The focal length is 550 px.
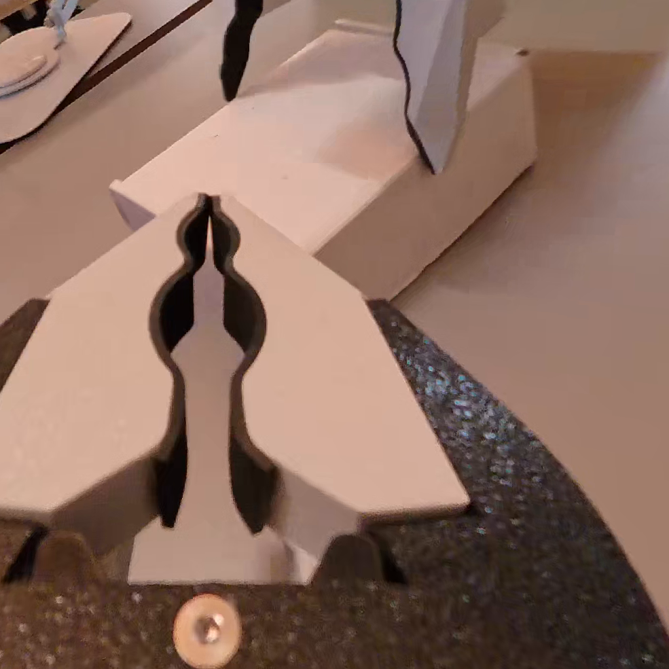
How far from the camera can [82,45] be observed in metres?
0.453

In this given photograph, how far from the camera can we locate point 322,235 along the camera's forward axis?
0.187 metres

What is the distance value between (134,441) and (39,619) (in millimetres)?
24

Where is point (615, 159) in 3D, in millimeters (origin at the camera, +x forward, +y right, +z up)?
(267, 118, 81)

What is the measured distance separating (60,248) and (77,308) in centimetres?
23.2

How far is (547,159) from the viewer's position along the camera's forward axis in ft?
0.897

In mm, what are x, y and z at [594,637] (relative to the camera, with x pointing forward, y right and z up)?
(65, 23, -28)

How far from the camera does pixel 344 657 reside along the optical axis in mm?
54

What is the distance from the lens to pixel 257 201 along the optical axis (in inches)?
7.93

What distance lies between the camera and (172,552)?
0.185 metres

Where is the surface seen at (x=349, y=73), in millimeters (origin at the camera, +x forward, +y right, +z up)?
(245, 5, 122)

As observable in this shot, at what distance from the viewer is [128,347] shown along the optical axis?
83 mm

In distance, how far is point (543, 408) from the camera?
203 mm

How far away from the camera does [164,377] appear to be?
0.261 ft

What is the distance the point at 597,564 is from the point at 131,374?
0.060 m
